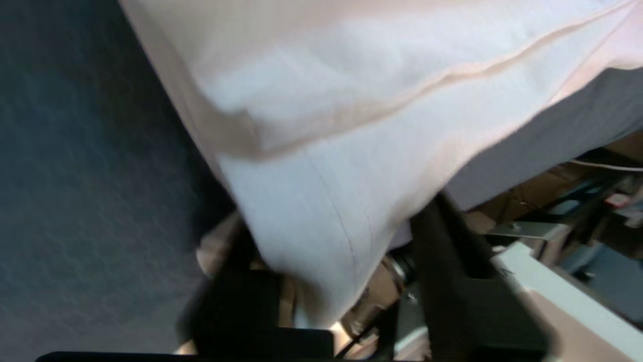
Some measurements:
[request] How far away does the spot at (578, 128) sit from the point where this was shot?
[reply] 275 millimeters
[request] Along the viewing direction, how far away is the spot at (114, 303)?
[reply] 111 millimeters
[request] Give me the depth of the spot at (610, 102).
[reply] 275 millimeters
